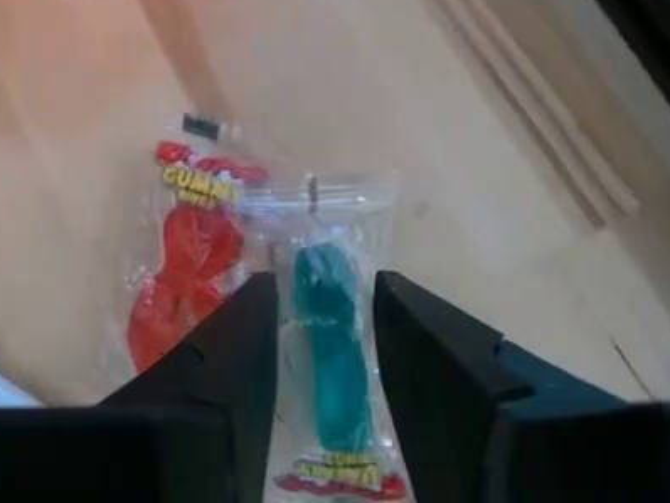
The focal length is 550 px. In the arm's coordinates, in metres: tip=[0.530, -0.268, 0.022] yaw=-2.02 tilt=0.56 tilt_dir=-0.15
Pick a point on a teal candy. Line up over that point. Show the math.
Teal candy: pixel (325, 276)
Where the gripper would land: (340, 293)
Gap right in the image ~ -0.003 m
Gap up in the image ~ 0.003 m
Image right, in the arm's axes = (cos(yaw), sin(yaw)) = (cos(-2.02), sin(-2.02)) = (-0.434, -0.901)
Image up, in the arm's axes = (-sin(yaw), cos(yaw)) = (0.901, -0.434)
Move = gap right * image right + gap up * image up = -0.003 * (-0.434, -0.901) + 0.003 * (0.901, -0.434) = (0.004, 0.001) m
Target = tip + move = (0.530, -0.268) + (0.004, 0.001) = (0.534, -0.267) m
Distance to move = sqrt(0.004**2 + 0.001**2) = 0.004 m
Already lined up (within 0.02 m)? 0.004 < 0.02, so yes
